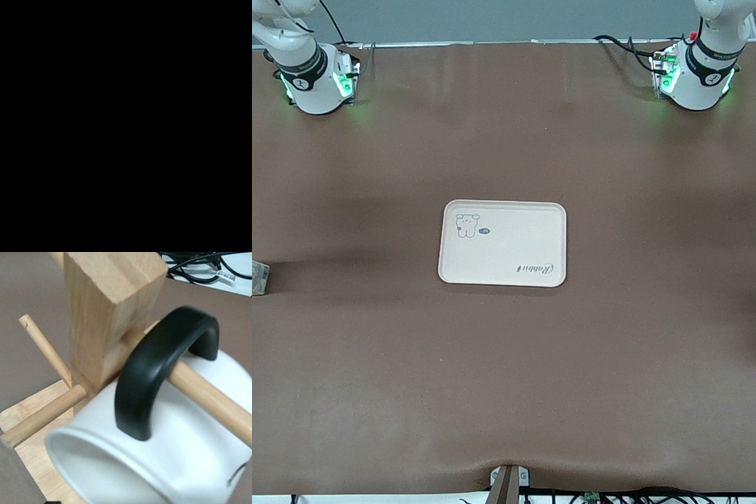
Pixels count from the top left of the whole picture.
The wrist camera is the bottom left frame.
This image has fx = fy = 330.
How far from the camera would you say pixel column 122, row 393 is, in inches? That's 5.0 inches.
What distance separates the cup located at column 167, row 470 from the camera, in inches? Maybe 5.4 inches.
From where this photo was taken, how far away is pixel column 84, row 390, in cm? Its depth is about 20.4 centimeters.
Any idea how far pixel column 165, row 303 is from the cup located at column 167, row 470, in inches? Around 16.1 inches, point to point.
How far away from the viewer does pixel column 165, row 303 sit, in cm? The camera is 51.2 centimeters from pixel column 165, row 303.
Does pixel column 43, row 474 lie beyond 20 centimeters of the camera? Yes.
